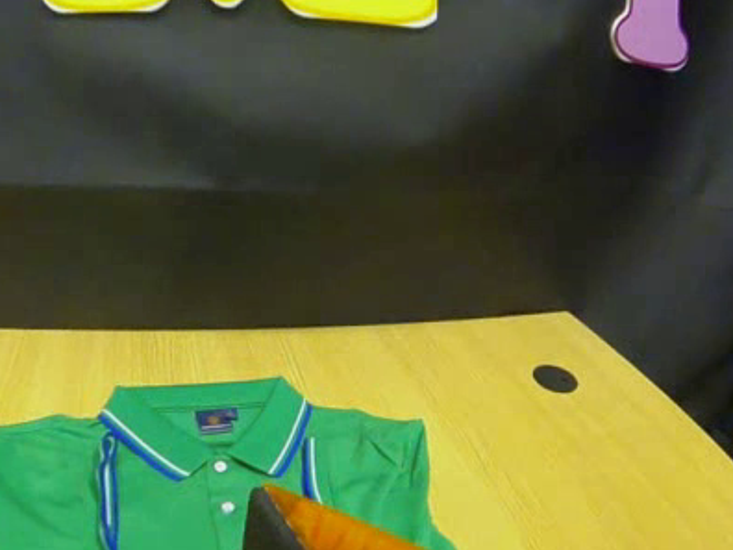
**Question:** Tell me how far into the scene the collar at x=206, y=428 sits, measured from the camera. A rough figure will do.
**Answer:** 42 cm

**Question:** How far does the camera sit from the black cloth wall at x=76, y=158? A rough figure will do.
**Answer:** 44 cm

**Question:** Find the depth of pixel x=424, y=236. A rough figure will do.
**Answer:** 60 cm

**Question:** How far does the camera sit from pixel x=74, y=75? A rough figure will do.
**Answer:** 41 cm

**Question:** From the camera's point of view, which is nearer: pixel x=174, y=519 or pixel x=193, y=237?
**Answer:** pixel x=174, y=519

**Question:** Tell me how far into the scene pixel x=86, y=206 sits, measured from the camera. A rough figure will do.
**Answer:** 46 cm

